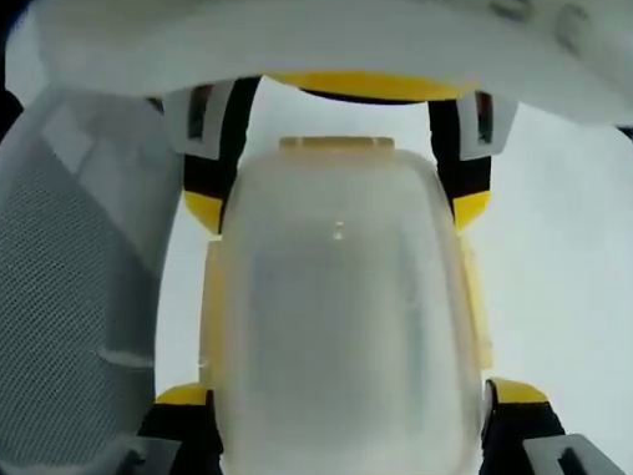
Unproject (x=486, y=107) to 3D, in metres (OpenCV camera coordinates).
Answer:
(0.060, -0.049, 0.073)

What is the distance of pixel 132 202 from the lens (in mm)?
206

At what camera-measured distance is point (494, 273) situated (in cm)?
17.4

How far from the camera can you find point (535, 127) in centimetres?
27.0

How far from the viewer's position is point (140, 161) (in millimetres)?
215

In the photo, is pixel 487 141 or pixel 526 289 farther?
pixel 526 289

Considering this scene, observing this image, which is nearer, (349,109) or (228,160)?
(228,160)

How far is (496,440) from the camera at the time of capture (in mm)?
51

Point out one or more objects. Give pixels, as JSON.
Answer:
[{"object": "container", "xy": [339, 326]}]

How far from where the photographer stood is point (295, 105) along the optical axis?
26.8 cm

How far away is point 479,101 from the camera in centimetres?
7.3

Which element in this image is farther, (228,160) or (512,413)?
(228,160)

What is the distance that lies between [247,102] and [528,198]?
10.69 inches

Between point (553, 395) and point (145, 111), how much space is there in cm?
47.8

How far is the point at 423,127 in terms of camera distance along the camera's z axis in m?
0.249

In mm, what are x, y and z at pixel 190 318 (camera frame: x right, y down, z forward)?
(-94, 56, 171)

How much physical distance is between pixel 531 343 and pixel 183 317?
0.271 m

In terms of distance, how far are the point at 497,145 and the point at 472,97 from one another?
0.025 meters
